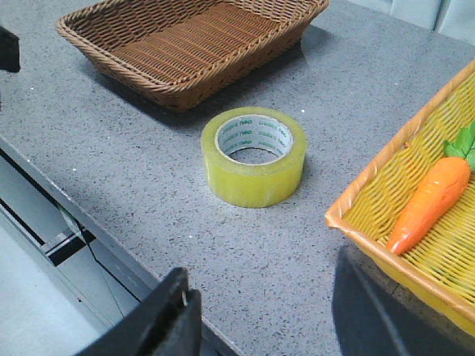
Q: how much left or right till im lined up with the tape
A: 14 mm left, approximately.
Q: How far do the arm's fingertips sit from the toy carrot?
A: About 325 mm straight-line.
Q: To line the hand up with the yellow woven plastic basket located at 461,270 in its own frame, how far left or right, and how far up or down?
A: Move the gripper 180 mm right and 129 mm down.
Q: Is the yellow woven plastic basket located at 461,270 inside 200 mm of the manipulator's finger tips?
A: no
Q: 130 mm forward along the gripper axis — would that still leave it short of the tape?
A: yes
